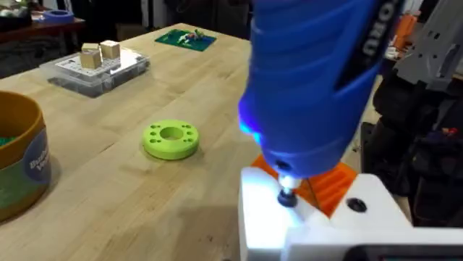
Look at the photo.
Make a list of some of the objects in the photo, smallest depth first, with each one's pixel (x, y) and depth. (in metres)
- brown cylindrical container: [21, 117]; 0.325 m
- lime green disc: [171, 139]; 0.435 m
- clear plastic organizer box: [68, 72]; 0.523 m
- wooden cube: [92, 59]; 0.531 m
- wooden cube: [86, 46]; 0.547 m
- wooden cube: [110, 49]; 0.579 m
- green square baseplate: [172, 38]; 0.871 m
- blue tape roll: [49, 16]; 1.228 m

